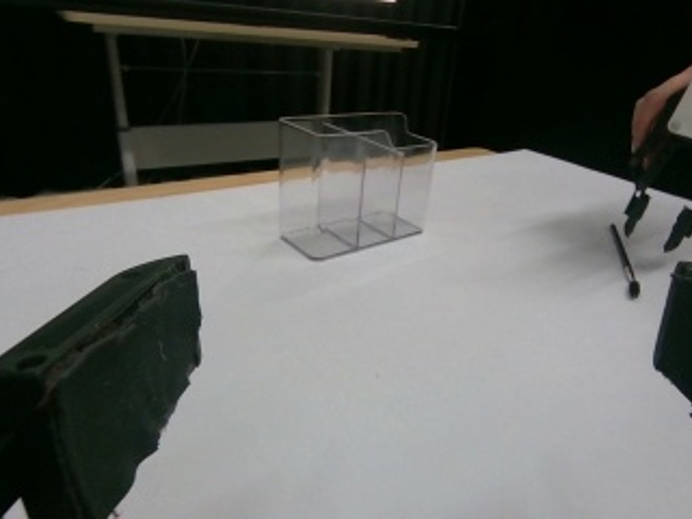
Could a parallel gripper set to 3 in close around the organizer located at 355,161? no
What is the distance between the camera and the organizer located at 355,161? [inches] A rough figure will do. 14
